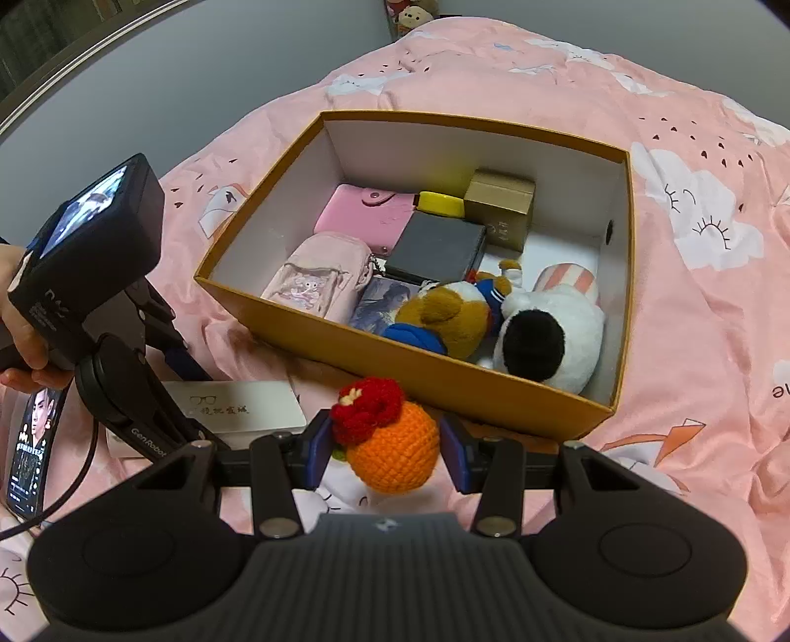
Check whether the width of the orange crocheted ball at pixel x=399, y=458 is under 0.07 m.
Yep
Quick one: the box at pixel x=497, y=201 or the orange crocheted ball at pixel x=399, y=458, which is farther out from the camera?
The box, by depth.
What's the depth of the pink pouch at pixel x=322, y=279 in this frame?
Depth: 32.2 cm.
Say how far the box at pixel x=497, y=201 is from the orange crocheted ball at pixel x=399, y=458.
approx 25.0 cm
